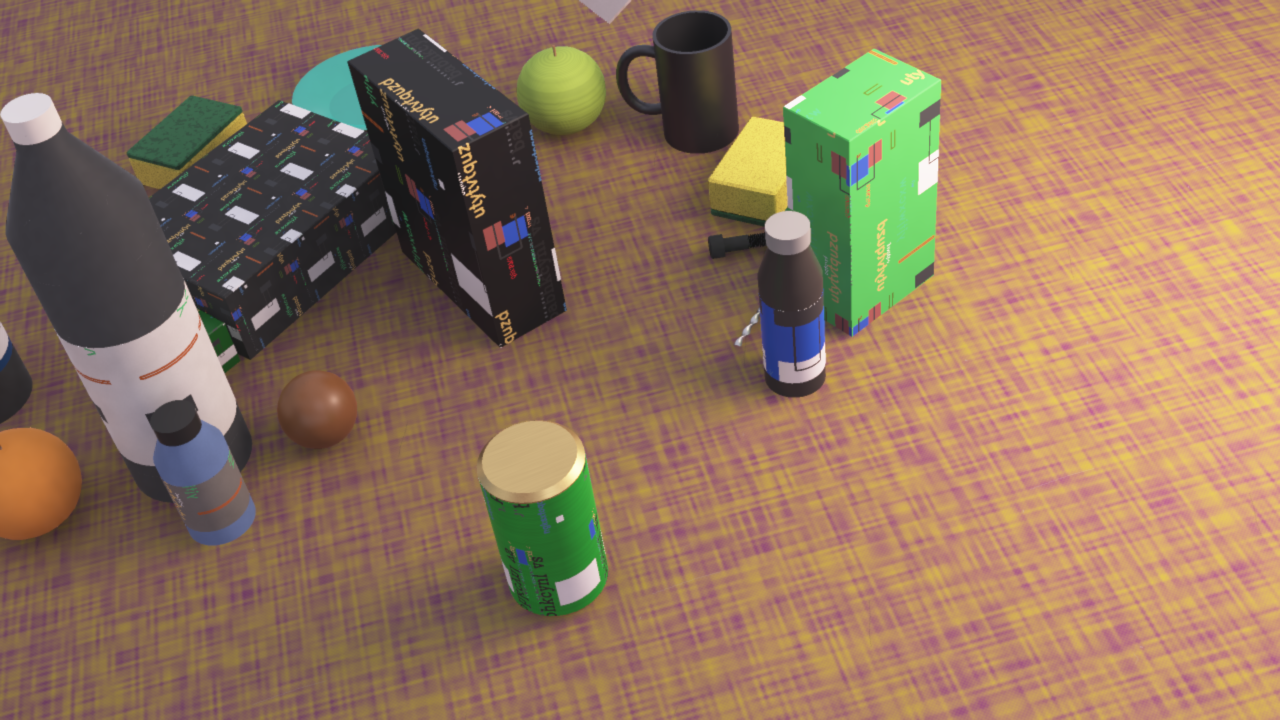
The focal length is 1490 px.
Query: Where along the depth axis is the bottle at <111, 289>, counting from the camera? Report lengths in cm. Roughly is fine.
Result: 93 cm
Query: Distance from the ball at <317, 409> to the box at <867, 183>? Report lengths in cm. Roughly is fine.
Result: 42 cm
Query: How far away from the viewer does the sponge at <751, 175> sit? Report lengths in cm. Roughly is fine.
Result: 120 cm
